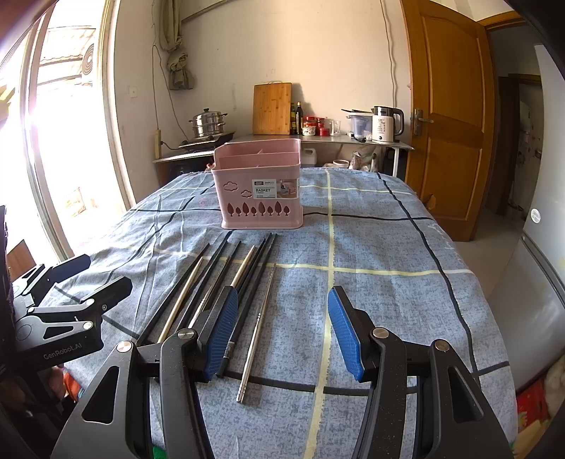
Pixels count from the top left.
the spot at pixel (267,122) range from camera:
1557mm
camera-to-spot at pixel (301,100) distance:
1473mm
farther from viewpoint the spot at pixel (458,268) vs the spot at pixel (268,95):
the spot at pixel (268,95)
depth of the spot at pixel (346,283):
252mm
estimated 3D distance, the spot at pixel (301,100) to the spot at pixel (268,95):
265mm
